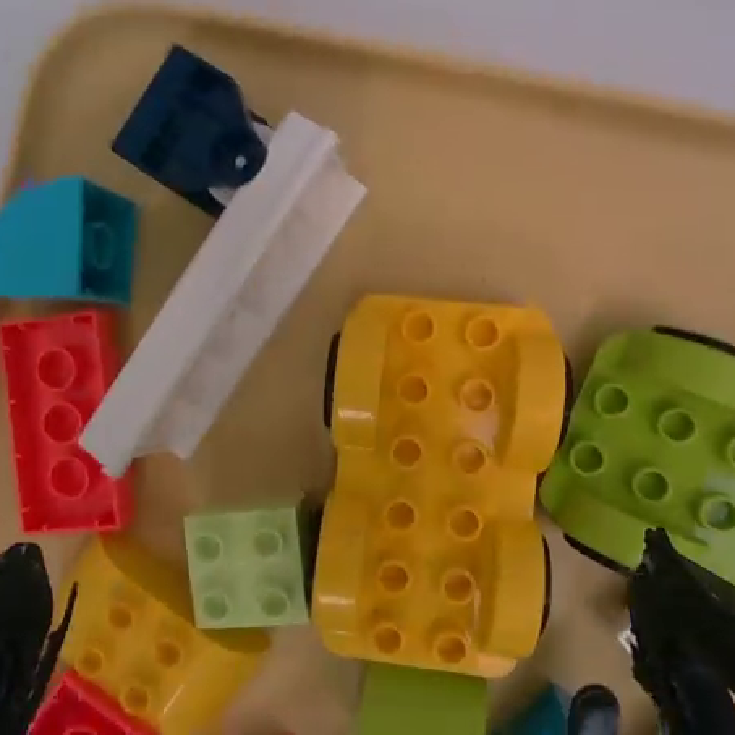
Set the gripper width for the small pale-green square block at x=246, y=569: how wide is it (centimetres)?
3 centimetres

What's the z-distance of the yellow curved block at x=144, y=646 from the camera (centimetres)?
18 centimetres

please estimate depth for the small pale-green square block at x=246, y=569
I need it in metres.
0.17 metres

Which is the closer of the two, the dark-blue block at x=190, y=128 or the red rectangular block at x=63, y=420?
the dark-blue block

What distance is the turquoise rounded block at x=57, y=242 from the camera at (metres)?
0.17 metres

